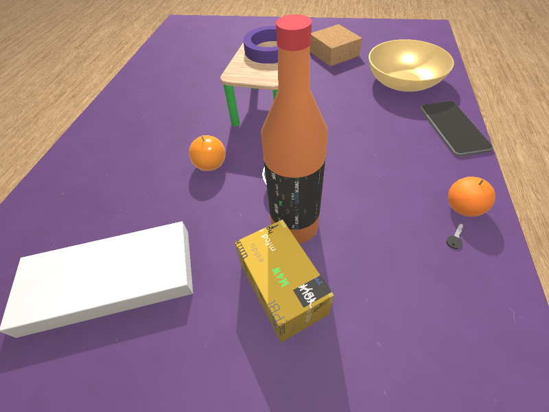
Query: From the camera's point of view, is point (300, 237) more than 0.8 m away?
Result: no
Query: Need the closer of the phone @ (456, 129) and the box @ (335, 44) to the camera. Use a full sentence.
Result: Of the phone @ (456, 129) and the box @ (335, 44), the lower depth value goes to the phone.
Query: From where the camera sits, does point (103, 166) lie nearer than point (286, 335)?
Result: no
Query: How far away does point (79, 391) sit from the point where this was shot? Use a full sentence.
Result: From the viewpoint of this photo, point (79, 391) is 0.368 m away.
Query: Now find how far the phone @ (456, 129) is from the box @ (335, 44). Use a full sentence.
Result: The vector from the box @ (335, 44) to the phone @ (456, 129) has a length of 0.353 m.
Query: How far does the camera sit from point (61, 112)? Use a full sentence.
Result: The distance between the lens and point (61, 112) is 2.069 m.
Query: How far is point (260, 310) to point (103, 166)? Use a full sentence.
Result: A straight line from point (260, 310) to point (103, 166) would be 0.427 m long.
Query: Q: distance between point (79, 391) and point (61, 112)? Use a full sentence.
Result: distance from point (79, 391) to point (61, 112) is roughly 2.244 m
